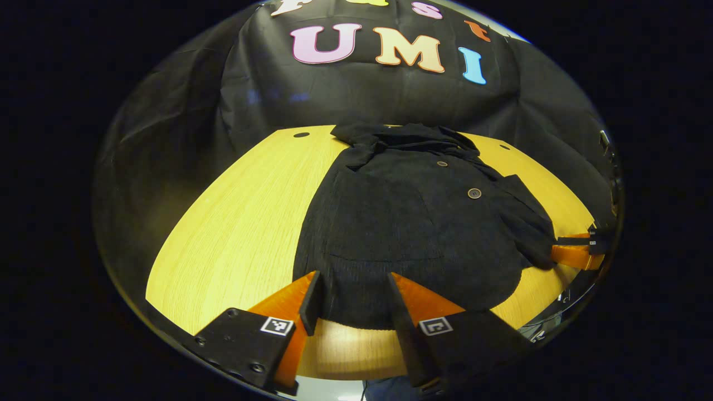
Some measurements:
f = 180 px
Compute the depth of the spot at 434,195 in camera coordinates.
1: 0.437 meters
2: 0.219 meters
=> 2: 0.219 meters
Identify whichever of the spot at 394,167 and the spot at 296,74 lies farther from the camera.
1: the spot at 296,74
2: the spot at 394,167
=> 1: the spot at 296,74
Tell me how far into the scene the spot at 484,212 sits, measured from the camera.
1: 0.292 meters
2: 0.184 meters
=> 2: 0.184 meters
